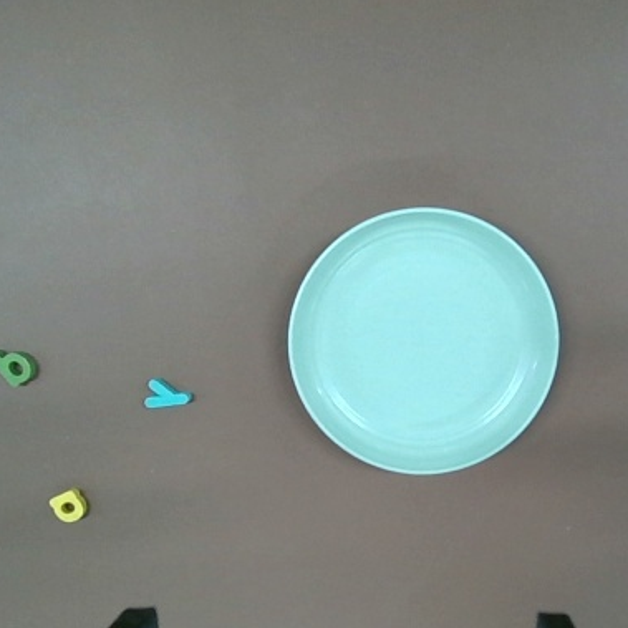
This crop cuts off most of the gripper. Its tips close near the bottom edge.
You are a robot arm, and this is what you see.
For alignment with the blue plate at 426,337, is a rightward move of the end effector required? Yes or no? Yes
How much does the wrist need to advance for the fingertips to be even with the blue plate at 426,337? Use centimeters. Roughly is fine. 34 cm
